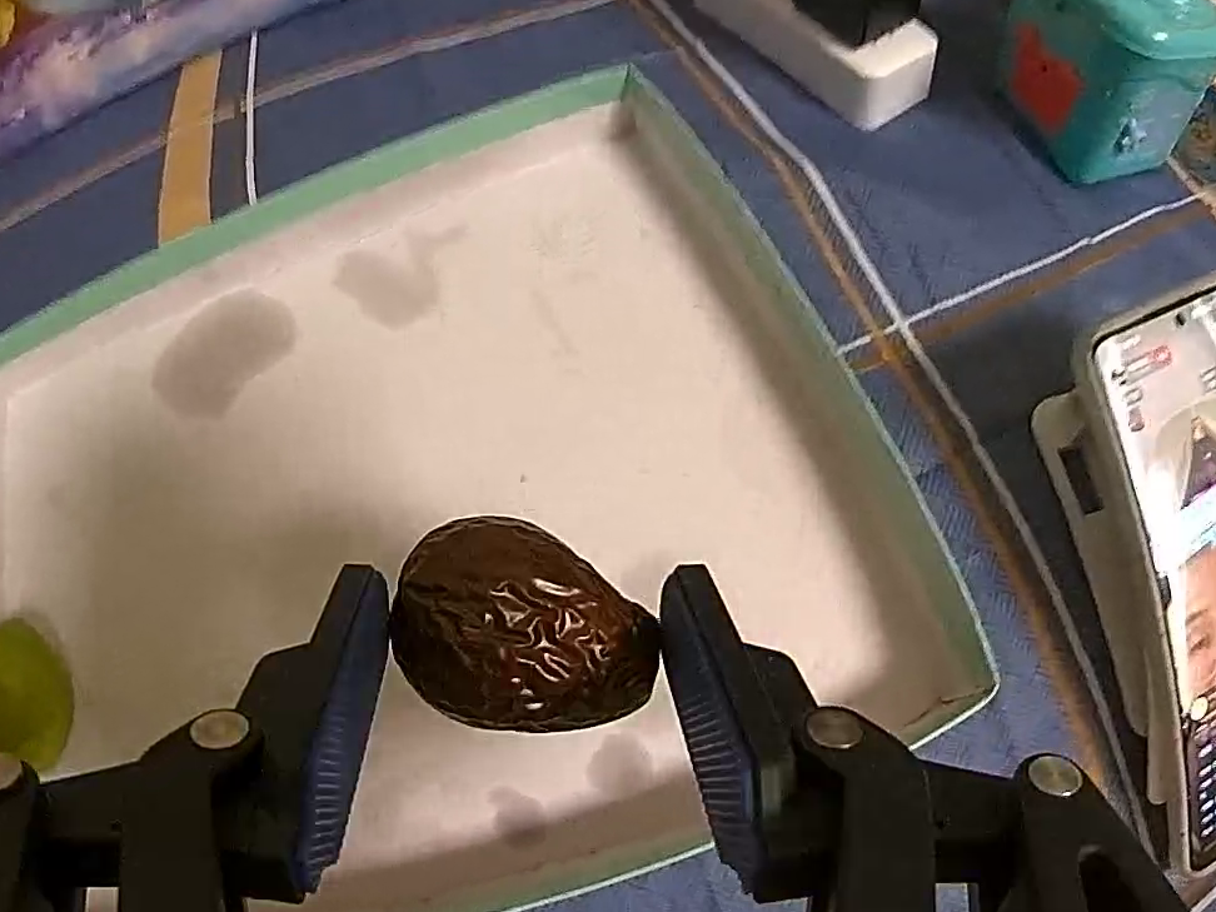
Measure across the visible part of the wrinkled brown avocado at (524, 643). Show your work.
Actual size ≈ 3.1 cm
Opposite edges: (511, 733), (542, 528)
Size in pixels = √((542 − 511)² + (733 − 528)²) = 207 px
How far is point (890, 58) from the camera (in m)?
0.252
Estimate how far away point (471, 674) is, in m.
0.100
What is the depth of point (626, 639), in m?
0.104
